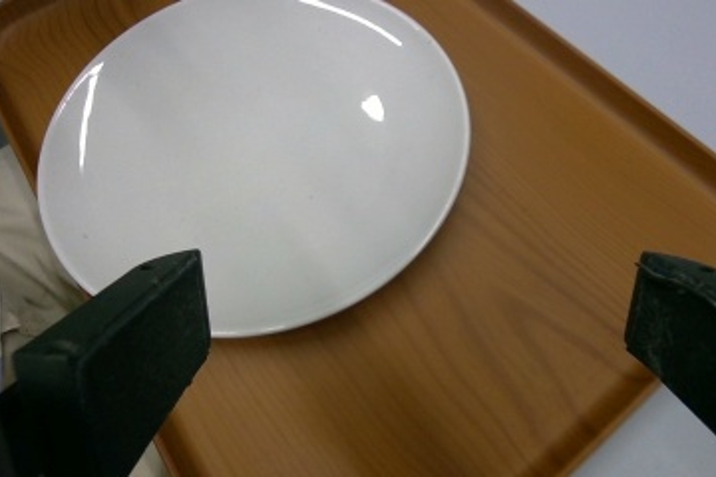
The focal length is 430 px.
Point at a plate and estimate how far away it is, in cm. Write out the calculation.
Position in the image: (257, 138)
Edge pixels: (38, 168), (464, 168)
Size in pixels = 464 - 38 = 426 px
Actual size ≈ 20.3 cm
Distance = focal length * actual size / size in pixels = 430 * 20.3 / 426 = 20.5 cm
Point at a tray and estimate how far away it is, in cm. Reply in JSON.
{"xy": [468, 376], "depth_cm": 17.3}
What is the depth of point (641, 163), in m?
0.211
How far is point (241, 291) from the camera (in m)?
0.189
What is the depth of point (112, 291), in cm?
7.1
